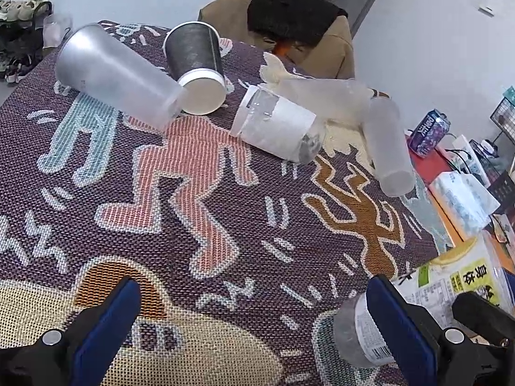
Since the frosted tumbler won't move, the white-wrapped cup near (280, 129) must go to the left in the image to meet it.
The side of the image the white-wrapped cup near (280, 129) must move toward to reach the dark paper cup near (195, 64) is the left.
Which way the frosted tumbler moves to reach the cloth near (206, 226), left or right in the image: right.
